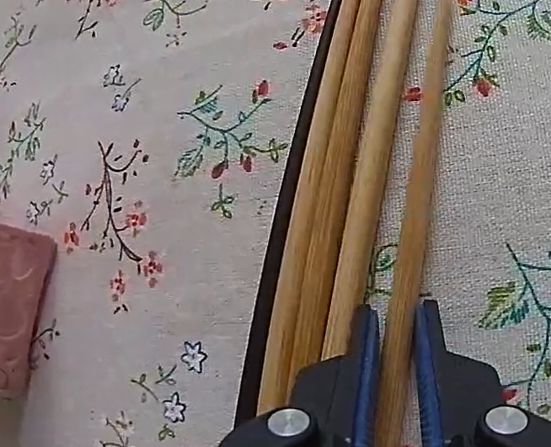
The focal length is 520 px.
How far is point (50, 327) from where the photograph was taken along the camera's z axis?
187 millimetres

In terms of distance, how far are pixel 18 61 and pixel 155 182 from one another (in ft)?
0.434

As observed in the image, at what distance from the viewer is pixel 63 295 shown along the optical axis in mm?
186

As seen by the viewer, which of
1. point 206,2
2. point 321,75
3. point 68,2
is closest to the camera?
point 321,75

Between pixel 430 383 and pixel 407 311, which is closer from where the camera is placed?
pixel 430 383

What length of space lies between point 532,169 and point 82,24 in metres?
0.197

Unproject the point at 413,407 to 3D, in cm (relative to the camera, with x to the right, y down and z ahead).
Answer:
(3.2, 4.6, 11.9)

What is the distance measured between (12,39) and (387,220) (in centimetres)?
23.0

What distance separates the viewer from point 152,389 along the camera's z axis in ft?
0.516

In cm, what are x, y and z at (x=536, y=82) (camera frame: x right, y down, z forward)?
(6.6, -3.7, 11.8)

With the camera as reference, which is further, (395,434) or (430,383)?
(395,434)

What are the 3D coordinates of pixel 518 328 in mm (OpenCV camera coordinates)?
(56, 26, 111)

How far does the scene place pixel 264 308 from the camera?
14.3 centimetres

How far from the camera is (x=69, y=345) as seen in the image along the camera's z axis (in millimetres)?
180

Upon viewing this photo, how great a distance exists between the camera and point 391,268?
128 millimetres

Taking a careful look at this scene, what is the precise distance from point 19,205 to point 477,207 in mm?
185

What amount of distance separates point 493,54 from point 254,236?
83 mm

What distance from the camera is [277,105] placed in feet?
0.502

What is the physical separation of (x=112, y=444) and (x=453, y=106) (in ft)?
0.504

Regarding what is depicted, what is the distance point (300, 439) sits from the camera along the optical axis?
0.074 metres

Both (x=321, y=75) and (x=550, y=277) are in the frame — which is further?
(x=321, y=75)

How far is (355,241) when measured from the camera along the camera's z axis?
0.423 ft

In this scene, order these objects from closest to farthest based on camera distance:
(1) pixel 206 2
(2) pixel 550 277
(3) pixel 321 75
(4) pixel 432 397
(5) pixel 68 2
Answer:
(4) pixel 432 397, (2) pixel 550 277, (3) pixel 321 75, (1) pixel 206 2, (5) pixel 68 2
